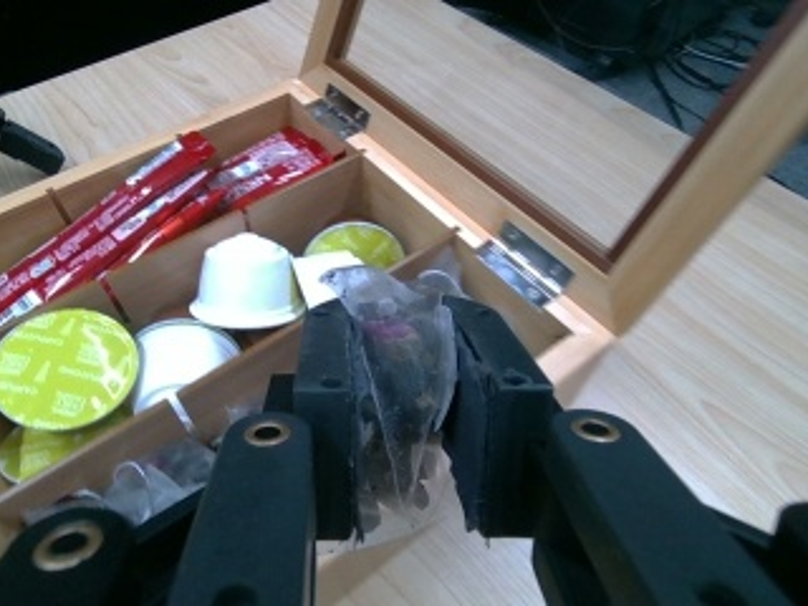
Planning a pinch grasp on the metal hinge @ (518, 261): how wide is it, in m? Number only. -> 0.02
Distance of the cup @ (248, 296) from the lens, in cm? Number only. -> 24
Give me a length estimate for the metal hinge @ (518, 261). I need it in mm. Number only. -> 36
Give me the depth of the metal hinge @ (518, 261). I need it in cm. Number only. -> 23
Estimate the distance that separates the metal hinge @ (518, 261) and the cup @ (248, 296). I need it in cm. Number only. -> 12
